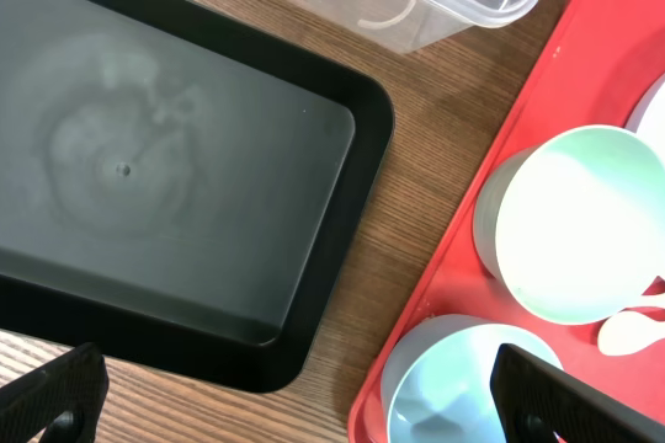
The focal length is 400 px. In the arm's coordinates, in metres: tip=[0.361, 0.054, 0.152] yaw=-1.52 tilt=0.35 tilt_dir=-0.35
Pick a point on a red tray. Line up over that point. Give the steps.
Red tray: pixel (620, 38)
Going straight down, the gripper lands at: (264, 240)
Offset right in the image: about 0.240 m
Offset up in the image: about 0.135 m
Image right, in the arm's axes = (cos(yaw), sin(yaw)) = (cos(-1.52), sin(-1.52)) = (0.051, -0.999)
Image up, in the arm's axes = (-sin(yaw), cos(yaw)) = (0.999, 0.051)
Move = offset right * image right + offset up * image up = 0.240 * (0.051, -0.999) + 0.135 * (0.999, 0.051) = (0.147, -0.233) m
Goal = tip + move = (0.361, 0.054) + (0.147, -0.233) = (0.508, -0.179) m
Distance to move = sqrt(0.147^2 + (-0.233)^2) = 0.275 m
Lined up before the move (within 0.02 m)? 0.275 >= 0.02, so no
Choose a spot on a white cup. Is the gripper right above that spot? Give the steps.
White cup: pixel (574, 209)
Going straight down, the gripper lands at: (264, 240)
Offset right in the image: about 0.216 m
Offset up in the image: about 0.019 m
Image right, in the arm's axes = (cos(yaw), sin(yaw)) = (cos(-1.52), sin(-1.52)) = (0.051, -0.999)
Image up, in the arm's axes = (-sin(yaw), cos(yaw)) = (0.999, 0.051)
Move = offset right * image right + offset up * image up = 0.216 * (0.051, -0.999) + 0.019 * (0.999, 0.051) = (0.030, -0.215) m
Goal = tip + move = (0.361, 0.054) + (0.030, -0.215) = (0.391, -0.161) m
Distance to move = sqrt(0.030^2 + (-0.215)^2) = 0.217 m
Lined up (within 0.02 m)? 0.217 >= 0.02, so no
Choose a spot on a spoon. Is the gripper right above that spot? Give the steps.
Spoon: pixel (631, 331)
Going straight down, the gripper lands at: (264, 240)
Offset right in the image: about 0.275 m
Offset up in the image: about -0.074 m
Image right, in the arm's axes = (cos(yaw), sin(yaw)) = (cos(-1.52), sin(-1.52)) = (0.051, -0.999)
Image up, in the arm's axes = (-sin(yaw), cos(yaw)) = (0.999, 0.051)
Move = offset right * image right + offset up * image up = 0.275 * (0.051, -0.999) + (-0.074) * (0.999, 0.051) = (-0.060, -0.278) m
Goal = tip + move = (0.361, 0.054) + (-0.060, -0.278) = (0.301, -0.224) m
Distance to move = sqrt((-0.060)^2 + (-0.278)^2) = 0.284 m
Lined up (within 0.02 m)? 0.284 >= 0.02, so no
